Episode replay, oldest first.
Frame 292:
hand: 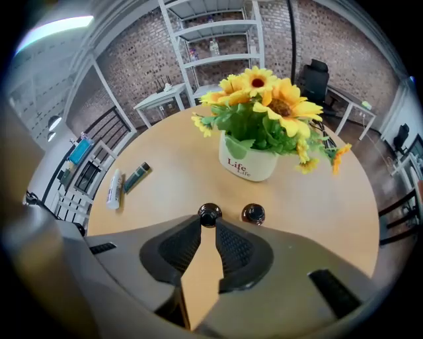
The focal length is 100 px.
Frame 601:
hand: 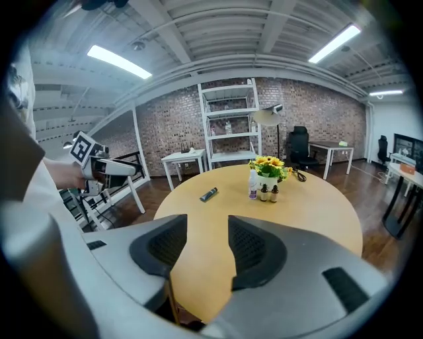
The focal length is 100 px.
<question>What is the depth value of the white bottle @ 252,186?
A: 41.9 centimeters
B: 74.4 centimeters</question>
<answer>A</answer>
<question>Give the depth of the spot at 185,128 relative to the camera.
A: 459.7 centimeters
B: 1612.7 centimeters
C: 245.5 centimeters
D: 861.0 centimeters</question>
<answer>C</answer>
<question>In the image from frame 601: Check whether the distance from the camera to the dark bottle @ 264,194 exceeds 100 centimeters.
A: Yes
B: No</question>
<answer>B</answer>
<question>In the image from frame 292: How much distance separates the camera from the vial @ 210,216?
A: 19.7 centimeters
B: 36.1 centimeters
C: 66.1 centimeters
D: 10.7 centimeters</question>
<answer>D</answer>
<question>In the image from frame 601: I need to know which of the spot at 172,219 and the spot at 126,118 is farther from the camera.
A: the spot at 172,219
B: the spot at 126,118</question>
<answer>B</answer>
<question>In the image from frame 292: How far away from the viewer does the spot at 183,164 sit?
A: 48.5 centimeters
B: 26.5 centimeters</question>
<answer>B</answer>
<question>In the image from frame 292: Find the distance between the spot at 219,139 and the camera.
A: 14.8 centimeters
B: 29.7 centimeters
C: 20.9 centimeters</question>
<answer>B</answer>
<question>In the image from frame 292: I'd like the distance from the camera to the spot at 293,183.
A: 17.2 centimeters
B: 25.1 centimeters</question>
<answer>A</answer>
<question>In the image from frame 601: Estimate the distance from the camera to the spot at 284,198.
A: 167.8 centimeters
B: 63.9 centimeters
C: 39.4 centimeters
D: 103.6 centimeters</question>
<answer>C</answer>
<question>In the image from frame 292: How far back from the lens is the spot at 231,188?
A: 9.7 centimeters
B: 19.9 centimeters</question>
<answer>B</answer>
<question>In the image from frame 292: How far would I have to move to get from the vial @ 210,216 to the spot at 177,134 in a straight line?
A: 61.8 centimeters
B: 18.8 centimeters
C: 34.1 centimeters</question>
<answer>C</answer>
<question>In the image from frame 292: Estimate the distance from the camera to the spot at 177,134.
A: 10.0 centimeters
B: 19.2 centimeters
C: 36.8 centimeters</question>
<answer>C</answer>
